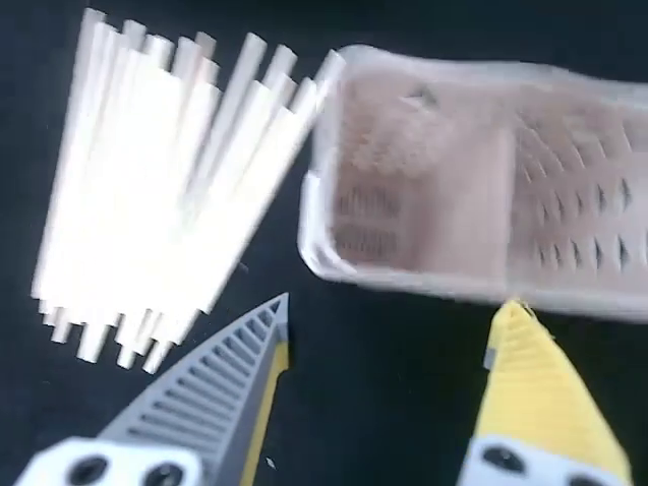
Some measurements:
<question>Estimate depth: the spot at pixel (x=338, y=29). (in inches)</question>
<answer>About 12.8 in.</answer>
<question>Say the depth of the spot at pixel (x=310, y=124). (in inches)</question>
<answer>About 12.6 in.</answer>
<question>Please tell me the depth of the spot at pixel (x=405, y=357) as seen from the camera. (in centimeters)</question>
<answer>About 31.9 cm.</answer>
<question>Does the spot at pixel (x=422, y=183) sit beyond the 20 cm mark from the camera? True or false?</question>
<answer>True.</answer>
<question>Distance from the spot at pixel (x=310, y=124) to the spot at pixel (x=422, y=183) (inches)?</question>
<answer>About 3.7 in.</answer>
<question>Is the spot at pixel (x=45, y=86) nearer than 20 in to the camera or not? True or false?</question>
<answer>True.</answer>
